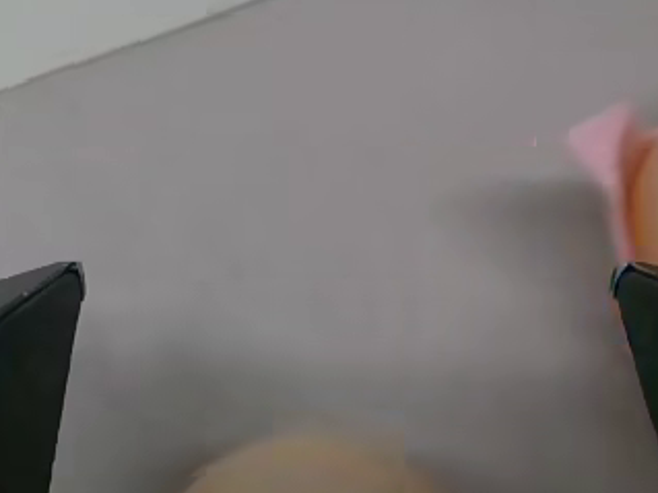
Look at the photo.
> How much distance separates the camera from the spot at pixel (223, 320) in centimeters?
13 centimeters
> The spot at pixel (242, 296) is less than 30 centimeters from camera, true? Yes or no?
yes
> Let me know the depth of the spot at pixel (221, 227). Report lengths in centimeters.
14 centimeters
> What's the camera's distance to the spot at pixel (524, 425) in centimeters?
12 centimeters
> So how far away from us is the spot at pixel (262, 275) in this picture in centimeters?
13 centimeters
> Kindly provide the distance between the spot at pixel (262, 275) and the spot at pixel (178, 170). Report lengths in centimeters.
3 centimeters
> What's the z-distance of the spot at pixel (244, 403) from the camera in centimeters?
12 centimeters
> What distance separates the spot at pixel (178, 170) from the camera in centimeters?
14 centimeters
